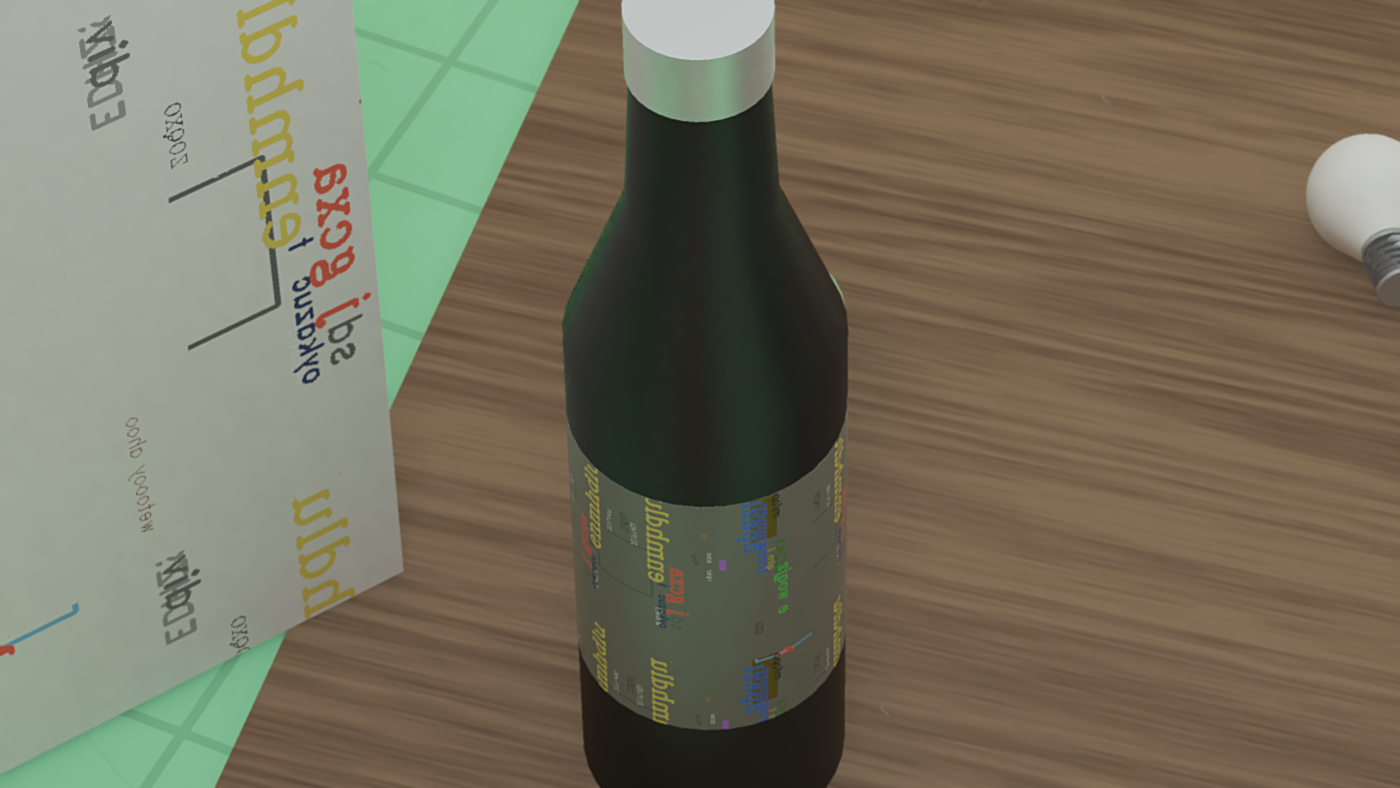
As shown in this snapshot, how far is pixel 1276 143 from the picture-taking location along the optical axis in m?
1.32

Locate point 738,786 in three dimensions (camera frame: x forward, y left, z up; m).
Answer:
(1.163, -0.009, -0.087)

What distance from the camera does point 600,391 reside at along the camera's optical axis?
3.540 feet

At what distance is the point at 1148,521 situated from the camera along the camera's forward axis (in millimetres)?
1237

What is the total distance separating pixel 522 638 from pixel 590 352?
153 millimetres

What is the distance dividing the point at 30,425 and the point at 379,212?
20.9 centimetres

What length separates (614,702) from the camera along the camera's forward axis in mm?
1154

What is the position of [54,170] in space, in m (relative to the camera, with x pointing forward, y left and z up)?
(1.072, 0.132, 0.046)

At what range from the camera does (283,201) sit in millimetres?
1119

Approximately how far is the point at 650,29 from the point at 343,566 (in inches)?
9.28

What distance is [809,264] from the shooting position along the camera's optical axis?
1075 mm

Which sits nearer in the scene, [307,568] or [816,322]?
[816,322]

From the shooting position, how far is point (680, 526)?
3.596 feet

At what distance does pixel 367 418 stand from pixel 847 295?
155 millimetres

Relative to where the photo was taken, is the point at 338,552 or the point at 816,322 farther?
the point at 338,552

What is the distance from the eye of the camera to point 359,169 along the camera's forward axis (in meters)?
1.13

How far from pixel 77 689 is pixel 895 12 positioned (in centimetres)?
30.4

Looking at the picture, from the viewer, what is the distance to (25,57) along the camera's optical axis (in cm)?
104.6

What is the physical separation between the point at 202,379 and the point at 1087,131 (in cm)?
28.3

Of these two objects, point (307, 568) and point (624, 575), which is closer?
point (624, 575)

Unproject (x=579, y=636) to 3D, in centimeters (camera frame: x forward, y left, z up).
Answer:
(115.9, 2.7, -5.4)
